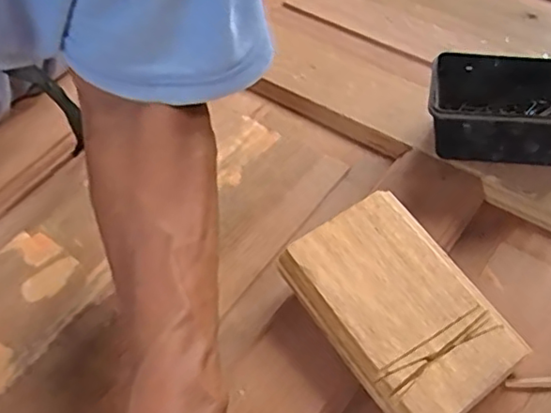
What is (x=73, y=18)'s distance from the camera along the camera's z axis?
1.099 ft

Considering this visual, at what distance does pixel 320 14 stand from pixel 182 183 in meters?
0.343

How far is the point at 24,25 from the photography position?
341 mm

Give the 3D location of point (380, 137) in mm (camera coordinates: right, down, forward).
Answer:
(100, -65, 549)

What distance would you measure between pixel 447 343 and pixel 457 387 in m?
0.031

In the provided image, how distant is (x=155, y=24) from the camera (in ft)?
1.148

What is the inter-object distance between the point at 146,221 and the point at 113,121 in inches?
2.68

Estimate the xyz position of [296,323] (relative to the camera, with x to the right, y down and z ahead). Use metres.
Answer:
(0.019, 0.088, 0.457)

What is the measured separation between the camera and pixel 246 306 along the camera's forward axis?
0.489 m

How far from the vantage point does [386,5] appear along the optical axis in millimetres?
656

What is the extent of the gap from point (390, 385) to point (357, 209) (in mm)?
137

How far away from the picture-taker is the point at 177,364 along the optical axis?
1.203ft

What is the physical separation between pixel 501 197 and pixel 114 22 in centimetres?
32.2

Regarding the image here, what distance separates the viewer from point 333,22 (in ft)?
2.139

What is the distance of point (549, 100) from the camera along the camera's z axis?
0.490 m

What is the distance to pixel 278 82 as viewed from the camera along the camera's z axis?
0.612 metres

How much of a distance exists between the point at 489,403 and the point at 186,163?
0.261 m

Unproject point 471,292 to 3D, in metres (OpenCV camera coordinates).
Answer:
(0.142, 0.062, 0.408)
